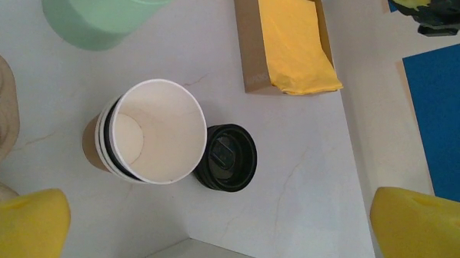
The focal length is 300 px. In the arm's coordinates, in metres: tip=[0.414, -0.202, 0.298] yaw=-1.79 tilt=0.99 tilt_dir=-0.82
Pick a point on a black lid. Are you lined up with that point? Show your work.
Black lid: at (226, 168)
Where the gripper would land, going straight down: (37, 194)
Error right in the picture ≈ 0.223 m
Error up in the picture ≈ 0.031 m
Picture right, in the arm's axes = (cos(yaw), sin(yaw)) = (cos(-1.79), sin(-1.79)) = (-0.217, -0.976)
Picture up, in the arm's axes = (-sin(yaw), cos(yaw)) = (0.976, -0.217)
Move = error right × picture right + error up × picture up = 0.223 × (-0.217, -0.976) + 0.031 × (0.976, -0.217) = (-0.018, -0.224) m
Goal = tip + move = (0.414, -0.202) + (-0.018, -0.224) = (0.396, -0.426) m
Distance to move = √((-0.018)² + (-0.224)²) = 0.225 m
Lined up (within 0.02 m)? 0.225 ≥ 0.02, so no
